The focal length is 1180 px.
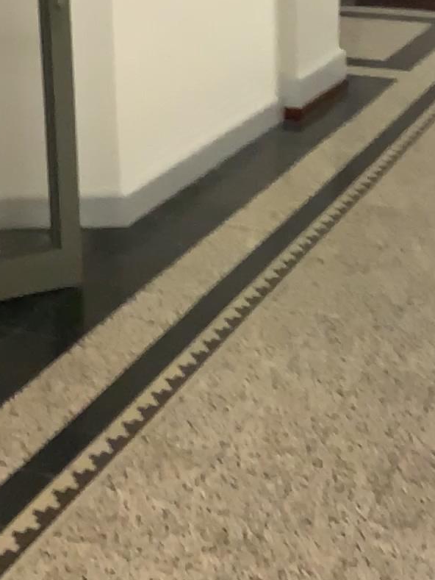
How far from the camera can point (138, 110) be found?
430 centimetres

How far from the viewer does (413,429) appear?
293cm

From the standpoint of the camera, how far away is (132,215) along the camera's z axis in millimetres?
4332

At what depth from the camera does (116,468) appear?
110 inches

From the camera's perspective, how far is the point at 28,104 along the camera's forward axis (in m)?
4.04

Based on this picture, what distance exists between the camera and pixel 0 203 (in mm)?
4136

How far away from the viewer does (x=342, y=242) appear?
4.03m

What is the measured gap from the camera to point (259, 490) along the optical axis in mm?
2708

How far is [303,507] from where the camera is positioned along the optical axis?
2.65 meters
